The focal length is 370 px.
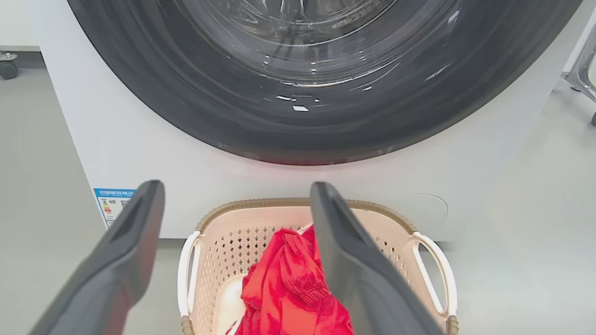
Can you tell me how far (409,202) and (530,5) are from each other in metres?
0.282

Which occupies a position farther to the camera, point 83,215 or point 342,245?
point 83,215

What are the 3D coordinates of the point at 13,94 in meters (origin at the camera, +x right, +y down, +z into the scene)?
(-0.749, -0.193, 0.857)

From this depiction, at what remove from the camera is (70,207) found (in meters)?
0.598

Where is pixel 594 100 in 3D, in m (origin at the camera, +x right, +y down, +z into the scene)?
(0.747, -0.172, 1.009)

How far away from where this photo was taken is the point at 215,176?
1.547 ft

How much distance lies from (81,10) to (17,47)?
79.6 cm

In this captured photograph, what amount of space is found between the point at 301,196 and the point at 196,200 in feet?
0.476

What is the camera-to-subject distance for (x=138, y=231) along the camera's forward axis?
0.077 m

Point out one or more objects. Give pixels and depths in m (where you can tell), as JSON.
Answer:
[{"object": "washing machine door", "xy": [154, 71], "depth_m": 0.343}, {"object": "blue label", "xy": [113, 204]}]

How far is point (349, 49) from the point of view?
411mm

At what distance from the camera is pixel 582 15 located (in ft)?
1.265

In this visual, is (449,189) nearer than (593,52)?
Yes

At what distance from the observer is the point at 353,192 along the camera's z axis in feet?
1.683

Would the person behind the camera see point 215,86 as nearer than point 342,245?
No

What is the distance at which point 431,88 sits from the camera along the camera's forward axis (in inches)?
14.93

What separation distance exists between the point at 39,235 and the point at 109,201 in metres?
0.180

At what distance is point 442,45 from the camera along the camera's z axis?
1.203 ft
